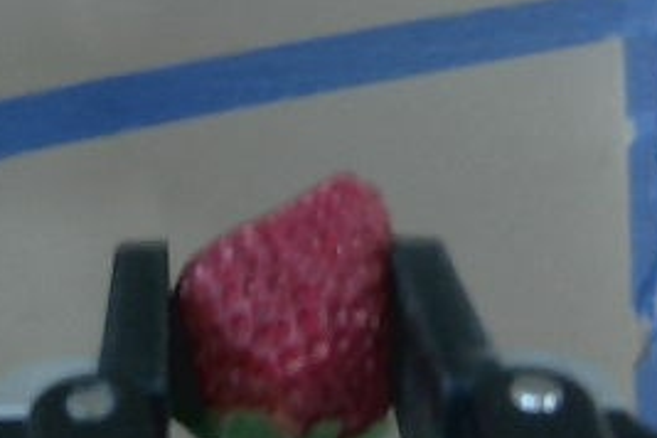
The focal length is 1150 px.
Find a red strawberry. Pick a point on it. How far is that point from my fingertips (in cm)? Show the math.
Where the fingertips would meet: at (281, 332), depth ≈ 15.9 cm
Red strawberry: at (281, 303), depth ≈ 14.9 cm
Forward = object depth - fingertip depth = 14.9 - 15.9 = -1.0 cm
Right of the fingertips ≈ -0.1 cm
Down from the fingertips ≈ -0.6 cm
Distance = √(forward² + right² + down²) = √((-1.0)² + (-0.1)² + (-0.6)²) = 1.2 cm
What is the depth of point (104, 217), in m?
0.191
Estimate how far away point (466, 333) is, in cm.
13.3
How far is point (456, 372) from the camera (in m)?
0.124
